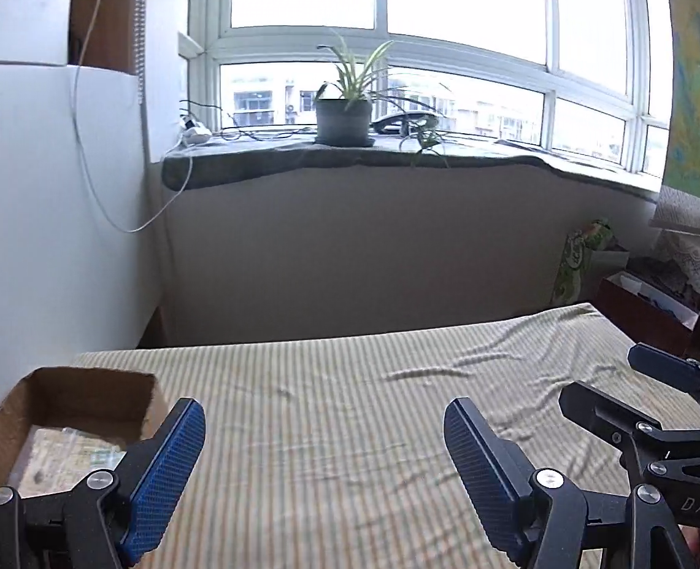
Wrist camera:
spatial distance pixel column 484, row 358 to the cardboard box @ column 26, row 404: 53 centimeters
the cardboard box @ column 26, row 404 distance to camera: 26 centimeters
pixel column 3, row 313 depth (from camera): 26 centimeters
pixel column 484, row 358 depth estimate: 45 centimeters
